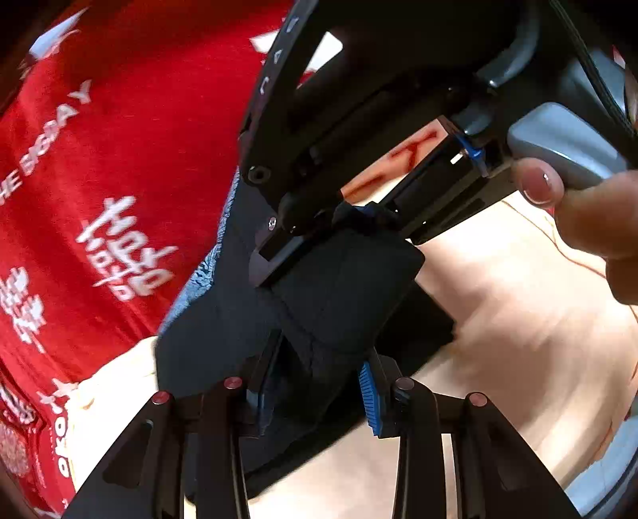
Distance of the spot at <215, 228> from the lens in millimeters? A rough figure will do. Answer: 297
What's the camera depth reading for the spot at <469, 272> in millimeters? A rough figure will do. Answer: 232
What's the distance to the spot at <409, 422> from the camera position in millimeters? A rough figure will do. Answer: 59
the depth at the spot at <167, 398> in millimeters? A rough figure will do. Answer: 65
